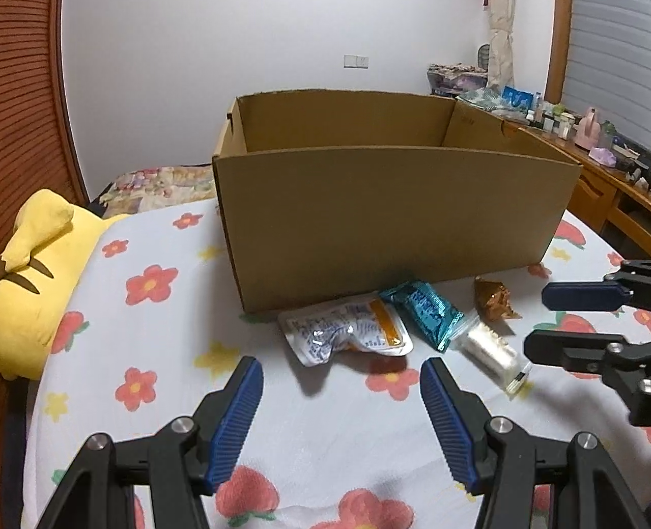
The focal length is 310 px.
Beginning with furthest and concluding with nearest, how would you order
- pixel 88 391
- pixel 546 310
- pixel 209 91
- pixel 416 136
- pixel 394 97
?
pixel 209 91, pixel 416 136, pixel 394 97, pixel 546 310, pixel 88 391

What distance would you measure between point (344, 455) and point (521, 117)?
189.9 cm

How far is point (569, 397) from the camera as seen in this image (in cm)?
16.1

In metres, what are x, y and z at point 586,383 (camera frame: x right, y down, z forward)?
(0.203, 0.090, 0.167)

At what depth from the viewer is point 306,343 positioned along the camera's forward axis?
0.621ft

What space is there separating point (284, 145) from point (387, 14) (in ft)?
6.42

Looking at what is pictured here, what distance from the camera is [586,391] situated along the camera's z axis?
0.16 m

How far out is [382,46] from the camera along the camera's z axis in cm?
168.7

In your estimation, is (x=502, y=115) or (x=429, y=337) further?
(x=502, y=115)

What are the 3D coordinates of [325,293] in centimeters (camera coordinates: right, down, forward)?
(0.0, 2.1, 23.1)

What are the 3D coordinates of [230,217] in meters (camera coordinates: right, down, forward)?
(-0.054, -0.027, 0.173)

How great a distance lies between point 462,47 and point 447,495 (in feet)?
8.44

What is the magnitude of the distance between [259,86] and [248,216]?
1.91m

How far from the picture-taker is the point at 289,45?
1.57 m

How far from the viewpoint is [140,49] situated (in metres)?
1.30

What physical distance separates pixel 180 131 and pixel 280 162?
6.496ft

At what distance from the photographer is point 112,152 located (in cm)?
163.0

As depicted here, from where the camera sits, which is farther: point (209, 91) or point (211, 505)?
point (209, 91)

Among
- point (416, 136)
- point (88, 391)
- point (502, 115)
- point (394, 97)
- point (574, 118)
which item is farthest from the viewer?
point (502, 115)

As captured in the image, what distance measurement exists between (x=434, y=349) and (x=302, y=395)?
0.10 meters

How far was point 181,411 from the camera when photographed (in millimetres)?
163

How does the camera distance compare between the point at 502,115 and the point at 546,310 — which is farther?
the point at 502,115

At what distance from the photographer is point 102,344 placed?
0.643ft
